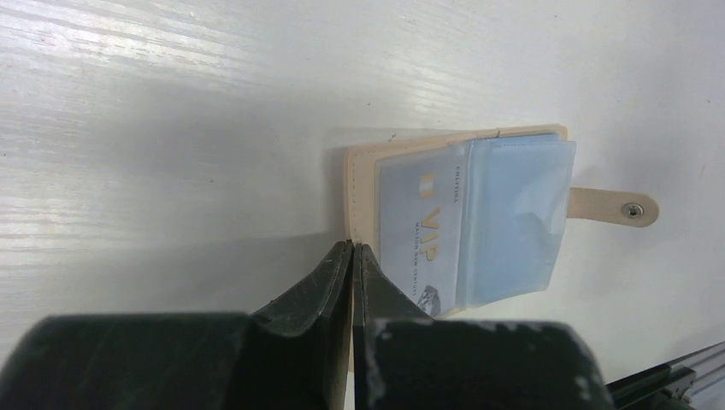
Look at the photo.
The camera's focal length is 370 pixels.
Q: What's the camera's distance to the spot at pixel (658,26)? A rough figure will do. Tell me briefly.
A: Along the camera's viewing axis, the spot at pixel (658,26) is 25 cm out.
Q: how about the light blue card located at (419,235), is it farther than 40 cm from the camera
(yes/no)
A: No.
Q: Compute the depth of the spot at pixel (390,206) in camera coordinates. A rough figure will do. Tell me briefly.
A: Measured from the camera, the spot at pixel (390,206) is 16 cm away.
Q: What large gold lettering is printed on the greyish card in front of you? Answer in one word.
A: VIP
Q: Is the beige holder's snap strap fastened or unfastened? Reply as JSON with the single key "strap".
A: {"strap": "unfastened"}
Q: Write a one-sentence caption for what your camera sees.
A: A beige card holder with plastic sleeves lies on a pale surface just beyond a dark gripper.
